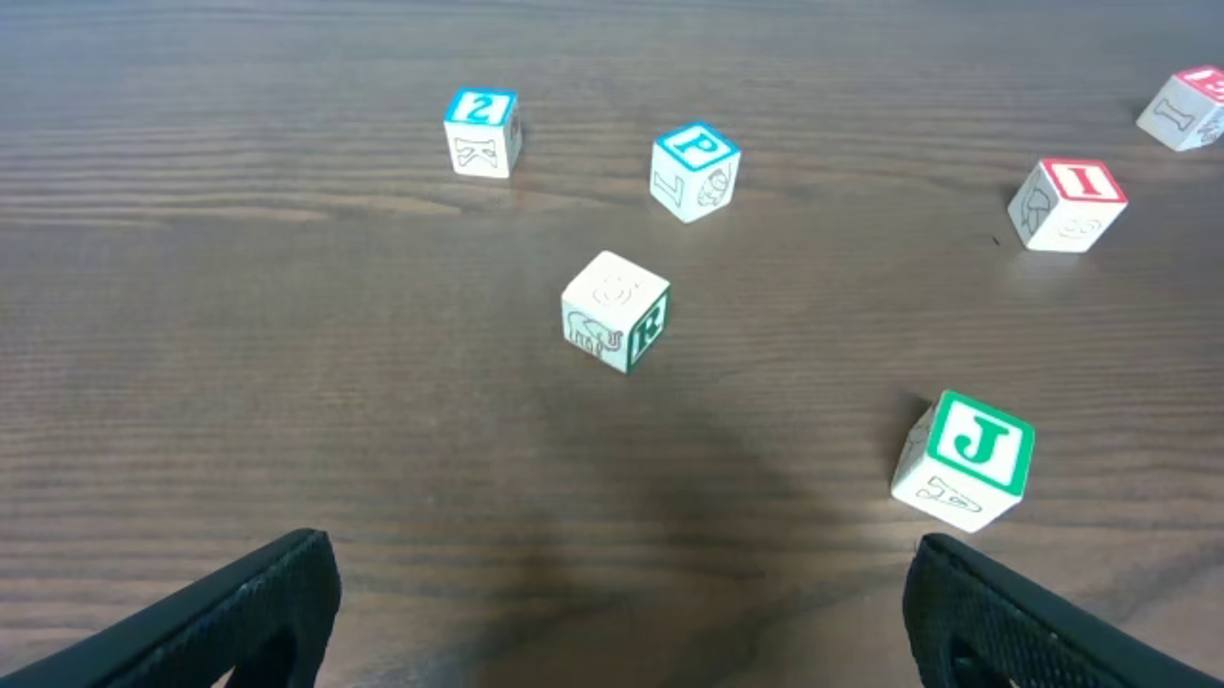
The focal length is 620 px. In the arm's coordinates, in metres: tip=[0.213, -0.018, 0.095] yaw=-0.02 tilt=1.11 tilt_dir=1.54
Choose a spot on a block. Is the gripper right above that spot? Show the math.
Block: at (618, 297)
Going straight down, the gripper lands at: (602, 683)
Offset right in the picture ≈ 0.002 m
Offset up in the picture ≈ 0.122 m
Picture right, in the arm's axes = (cos(yaw), sin(yaw)) = (cos(-0.02), sin(-0.02)) = (1.000, -0.020)
Picture up, in the arm's axes = (-sin(yaw), cos(yaw)) = (0.020, 1.000)
Move = offset right × picture right + offset up × picture up = 0.002 × (1.000, -0.020) + 0.122 × (0.020, 1.000) = (0.004, 0.122) m
Target = tip + move = (0.213, -0.018) + (0.004, 0.122) = (0.217, 0.104) m
Length of the move = √(0.004² + 0.122²) = 0.122 m
Lined up (within 0.02 m)? 0.122 ≥ 0.02, so no
